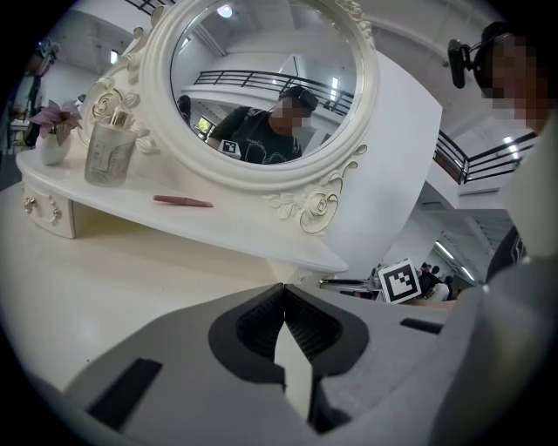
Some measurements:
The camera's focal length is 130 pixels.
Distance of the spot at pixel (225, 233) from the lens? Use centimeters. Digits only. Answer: 18.1
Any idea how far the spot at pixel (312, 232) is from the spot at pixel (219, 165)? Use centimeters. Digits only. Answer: 29.2
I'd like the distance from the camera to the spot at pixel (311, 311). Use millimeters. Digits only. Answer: 67
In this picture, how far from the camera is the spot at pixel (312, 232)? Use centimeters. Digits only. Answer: 37.6
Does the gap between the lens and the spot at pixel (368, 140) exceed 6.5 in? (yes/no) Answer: Yes
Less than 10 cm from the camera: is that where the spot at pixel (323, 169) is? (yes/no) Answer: No
